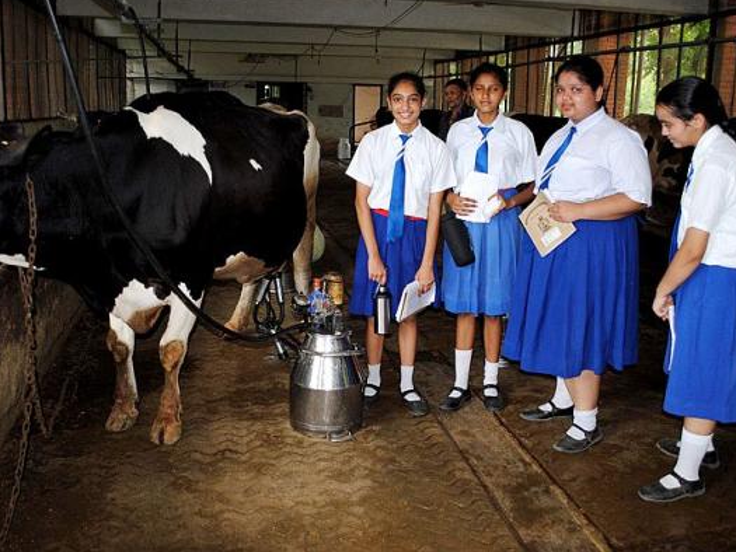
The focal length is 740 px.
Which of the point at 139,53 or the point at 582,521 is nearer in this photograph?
the point at 582,521

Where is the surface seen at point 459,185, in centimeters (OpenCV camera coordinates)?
(49, -49, 403)

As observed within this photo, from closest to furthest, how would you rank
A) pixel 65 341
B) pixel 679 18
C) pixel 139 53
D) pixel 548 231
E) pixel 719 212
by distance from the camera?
pixel 719 212 < pixel 548 231 < pixel 65 341 < pixel 679 18 < pixel 139 53

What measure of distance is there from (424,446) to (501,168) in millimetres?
1520

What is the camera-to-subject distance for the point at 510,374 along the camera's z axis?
4.96 metres

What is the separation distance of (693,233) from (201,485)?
94.1 inches

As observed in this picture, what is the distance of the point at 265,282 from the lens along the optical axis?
219 inches

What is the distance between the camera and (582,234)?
3.56 meters

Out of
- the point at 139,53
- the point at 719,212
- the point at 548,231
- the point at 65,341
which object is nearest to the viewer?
the point at 719,212

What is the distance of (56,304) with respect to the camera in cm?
520

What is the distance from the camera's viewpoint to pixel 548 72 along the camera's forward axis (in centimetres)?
1604

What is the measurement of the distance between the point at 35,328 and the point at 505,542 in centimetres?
309

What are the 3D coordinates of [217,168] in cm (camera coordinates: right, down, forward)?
(-82, -59, 406)

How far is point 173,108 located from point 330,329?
1.56 meters

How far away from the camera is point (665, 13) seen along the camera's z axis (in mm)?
10142

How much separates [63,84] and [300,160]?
9.56m

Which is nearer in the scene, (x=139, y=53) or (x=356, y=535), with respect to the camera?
(x=356, y=535)

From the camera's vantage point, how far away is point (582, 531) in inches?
121

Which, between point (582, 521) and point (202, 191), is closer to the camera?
point (582, 521)

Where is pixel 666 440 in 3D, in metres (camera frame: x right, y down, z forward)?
(1.55, 0.86, 3.87)

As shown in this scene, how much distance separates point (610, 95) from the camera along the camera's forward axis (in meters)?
13.3

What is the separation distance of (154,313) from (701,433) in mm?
2711

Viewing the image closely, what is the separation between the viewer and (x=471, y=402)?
442cm
